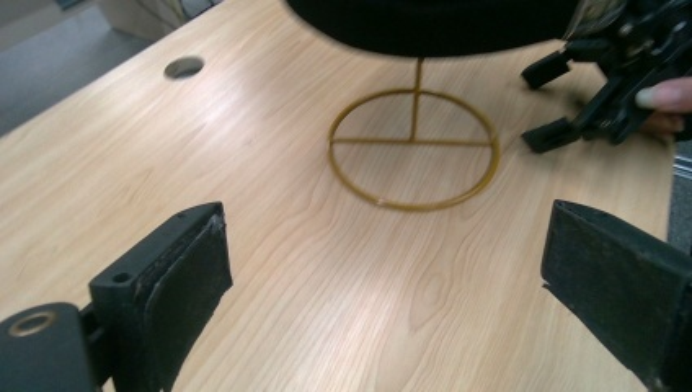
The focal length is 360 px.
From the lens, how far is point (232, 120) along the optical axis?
14.54 inches

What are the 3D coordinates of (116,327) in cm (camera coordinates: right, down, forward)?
(-3.8, 2.2, 5.9)

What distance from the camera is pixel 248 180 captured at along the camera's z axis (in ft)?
1.04

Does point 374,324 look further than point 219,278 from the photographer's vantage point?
Yes

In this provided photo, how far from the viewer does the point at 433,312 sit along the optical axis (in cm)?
23.9

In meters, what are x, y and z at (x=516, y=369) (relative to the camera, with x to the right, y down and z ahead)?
(0.104, 0.106, 0.215)

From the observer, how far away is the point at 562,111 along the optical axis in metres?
0.34

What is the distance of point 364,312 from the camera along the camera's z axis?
0.24m

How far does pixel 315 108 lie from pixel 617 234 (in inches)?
12.83

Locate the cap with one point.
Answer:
(423,25)

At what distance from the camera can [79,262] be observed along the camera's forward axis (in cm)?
27.9

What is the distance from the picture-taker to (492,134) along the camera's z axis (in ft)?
1.08

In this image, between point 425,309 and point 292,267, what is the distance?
0.327 ft

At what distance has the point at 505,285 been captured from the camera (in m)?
0.25

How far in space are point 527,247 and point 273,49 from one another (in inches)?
14.41

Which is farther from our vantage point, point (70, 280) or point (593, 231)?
point (70, 280)

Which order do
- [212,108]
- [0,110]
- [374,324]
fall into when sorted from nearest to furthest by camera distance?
1. [374,324]
2. [212,108]
3. [0,110]

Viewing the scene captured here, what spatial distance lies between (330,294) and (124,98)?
34.3 cm
